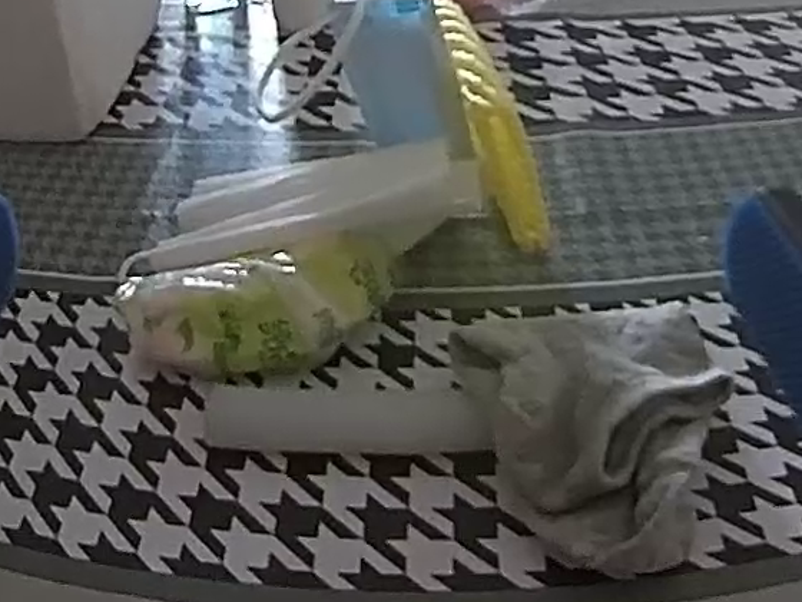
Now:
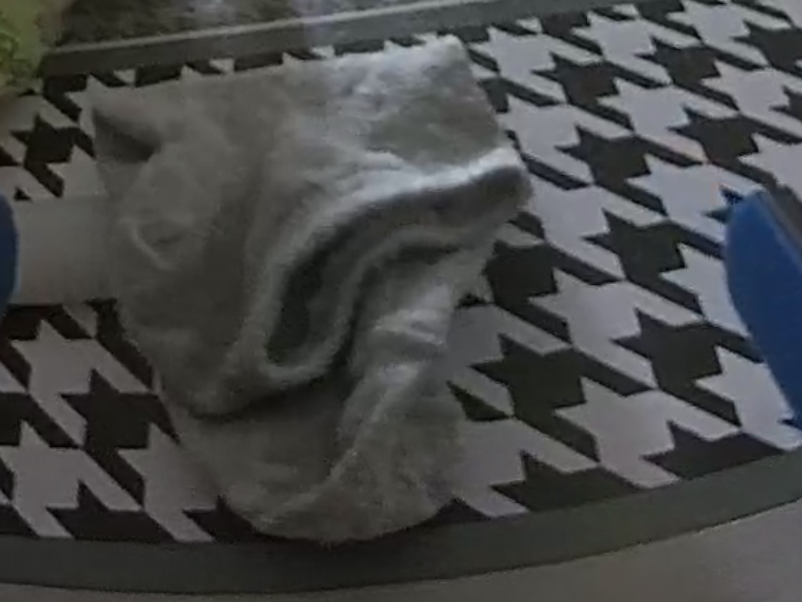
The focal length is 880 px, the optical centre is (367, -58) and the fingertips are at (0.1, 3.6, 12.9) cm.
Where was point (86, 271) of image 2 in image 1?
[457, 432]
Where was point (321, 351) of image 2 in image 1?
[625, 472]
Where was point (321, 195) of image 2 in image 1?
[623, 387]
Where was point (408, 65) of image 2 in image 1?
[653, 318]
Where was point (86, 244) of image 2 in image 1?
[454, 416]
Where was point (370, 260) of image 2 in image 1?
[651, 424]
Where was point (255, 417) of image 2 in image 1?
[584, 510]
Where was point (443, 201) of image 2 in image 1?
[688, 393]
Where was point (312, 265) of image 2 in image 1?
[621, 425]
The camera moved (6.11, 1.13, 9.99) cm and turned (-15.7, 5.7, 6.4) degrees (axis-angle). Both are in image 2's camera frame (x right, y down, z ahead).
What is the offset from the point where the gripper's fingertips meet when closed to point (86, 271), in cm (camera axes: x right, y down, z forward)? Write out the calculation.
Match in image 1: (457, 432)
Lens distortion: too large to triangulate
Estimated depth ~ 14.3 cm
Right of the camera ~ -5.0 cm
Down from the camera ~ 5.8 cm
Offset = (right, down, depth) - fingertips = (-5.0, 5.8, 14.3) - (0.1, 3.6, 12.9) = (-5.1, 2.2, 1.4) cm
Between the fingers? no
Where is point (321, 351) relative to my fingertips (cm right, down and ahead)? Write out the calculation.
Match in image 1: (625, 472)
Lens distortion: too large to triangulate
Estimated depth ~ 11.4 cm
Right of the camera ~ -0.7 cm
Down from the camera ~ 5.7 cm
Offset = (right, down, depth) - fingertips = (-0.7, 5.7, 11.4) - (0.1, 3.6, 12.9) = (-0.8, 2.1, -1.5) cm
Between the fingers? maybe
